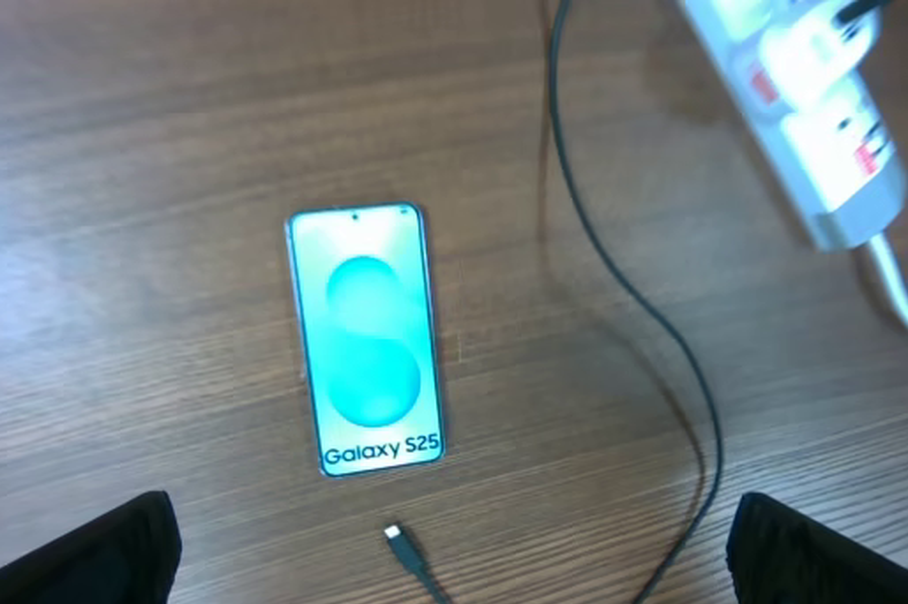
Prompt: For the phone at pixel (371, 354), what's the left/right correction for the gripper? A rough figure will do. Say it as you would aloud.
Response: left: five centimetres

Prompt: Approach-axis distance from fingertips to the phone at pixel (371, 354), please. A rough figure will do. Say it as you would aloud.
Response: twenty centimetres

